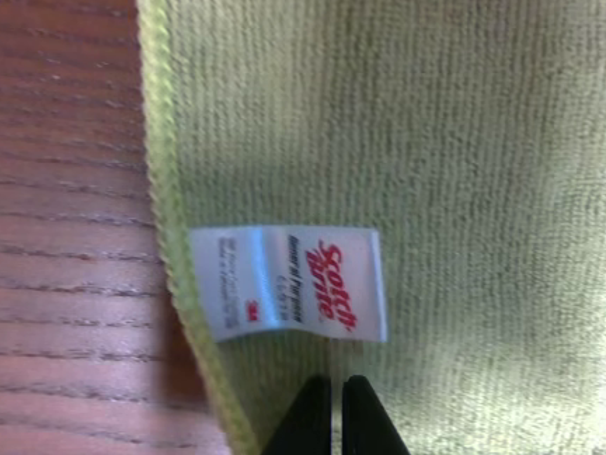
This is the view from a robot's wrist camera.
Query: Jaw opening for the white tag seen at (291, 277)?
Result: 2.1 centimetres
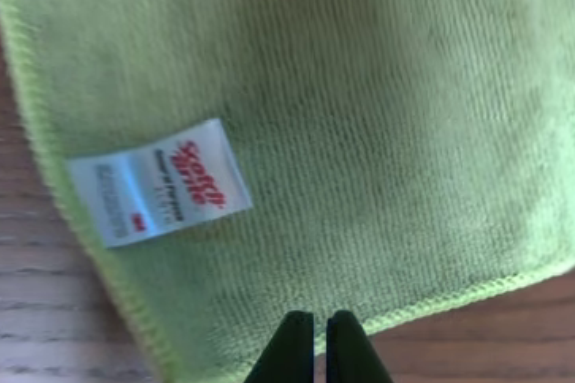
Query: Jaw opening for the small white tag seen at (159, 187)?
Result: 1.9 centimetres
